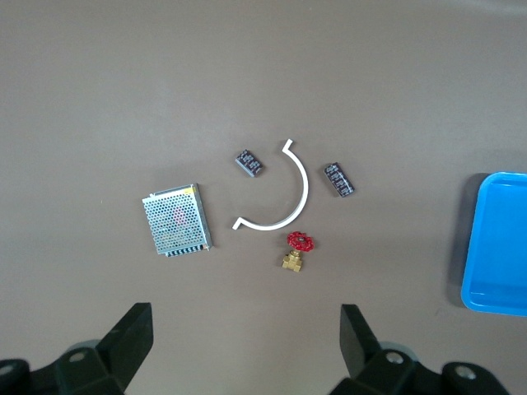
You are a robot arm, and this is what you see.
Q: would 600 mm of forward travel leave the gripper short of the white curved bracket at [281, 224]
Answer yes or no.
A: No.
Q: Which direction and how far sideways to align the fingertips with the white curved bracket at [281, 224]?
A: Close to 0.038 m to the right.
